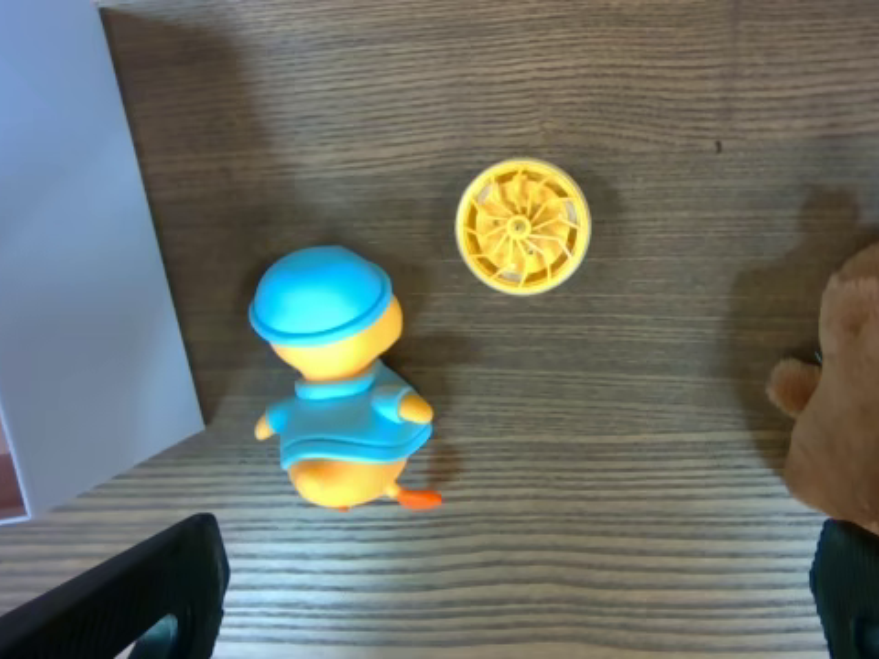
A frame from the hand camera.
Query: If the yellow disc and the blue hat were packed into a tray keeping their left-to-right order from the photo, which end would the blue hat go in, right or left? Answer in JSON.
Result: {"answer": "left"}
Query: Which side of the blue hat is its near side to the gripper, right or left, as the camera sees it? Answer in JSON.
Result: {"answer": "right"}
